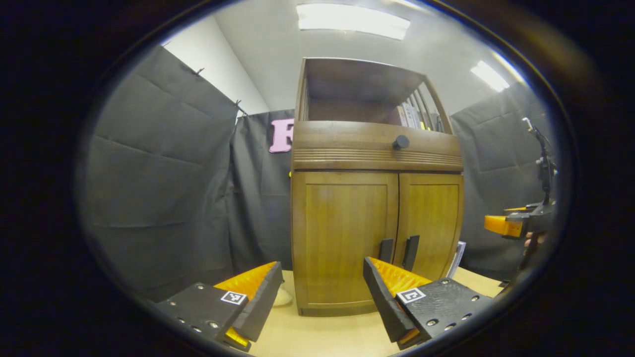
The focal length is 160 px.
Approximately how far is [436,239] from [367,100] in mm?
891

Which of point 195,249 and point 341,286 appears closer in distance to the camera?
point 341,286

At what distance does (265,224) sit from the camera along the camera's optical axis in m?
1.15

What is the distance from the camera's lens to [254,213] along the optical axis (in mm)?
1160

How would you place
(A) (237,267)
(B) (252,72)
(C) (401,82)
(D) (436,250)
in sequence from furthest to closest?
1. (B) (252,72)
2. (A) (237,267)
3. (C) (401,82)
4. (D) (436,250)

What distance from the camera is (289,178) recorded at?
1.22 metres

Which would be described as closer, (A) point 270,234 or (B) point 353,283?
(B) point 353,283

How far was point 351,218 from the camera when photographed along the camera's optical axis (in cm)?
41.3

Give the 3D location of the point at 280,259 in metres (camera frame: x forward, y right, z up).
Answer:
(1.102, -0.297, -0.703)

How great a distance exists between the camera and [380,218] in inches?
16.14

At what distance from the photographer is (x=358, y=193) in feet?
1.37

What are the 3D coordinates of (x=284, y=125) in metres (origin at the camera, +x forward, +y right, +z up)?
(1.309, -0.300, 0.563)

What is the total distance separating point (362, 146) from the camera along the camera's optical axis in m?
0.43

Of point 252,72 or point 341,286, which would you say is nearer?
point 341,286

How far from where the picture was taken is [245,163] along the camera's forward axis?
1231 millimetres

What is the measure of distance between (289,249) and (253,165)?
82.3 cm

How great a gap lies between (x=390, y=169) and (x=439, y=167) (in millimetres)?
201

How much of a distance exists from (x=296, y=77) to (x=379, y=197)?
8.516 ft

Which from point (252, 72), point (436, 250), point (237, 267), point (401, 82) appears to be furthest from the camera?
point (252, 72)

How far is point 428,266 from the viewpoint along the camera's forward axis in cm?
37.8

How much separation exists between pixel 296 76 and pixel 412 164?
253.0 centimetres

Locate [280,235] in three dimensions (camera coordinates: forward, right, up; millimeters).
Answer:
(1137, -292, -477)

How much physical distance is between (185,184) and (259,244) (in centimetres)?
76.1
